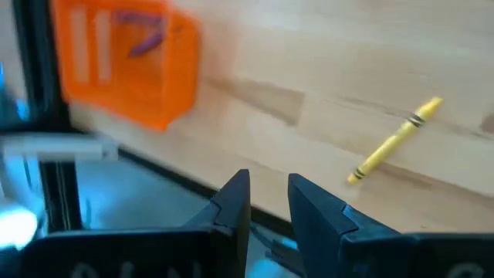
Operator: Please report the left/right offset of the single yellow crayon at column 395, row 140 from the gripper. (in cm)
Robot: 10.4 cm to the right to line up with the single yellow crayon at column 395, row 140.
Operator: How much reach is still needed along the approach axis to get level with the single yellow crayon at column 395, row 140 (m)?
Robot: About 0.090 m, forward only.
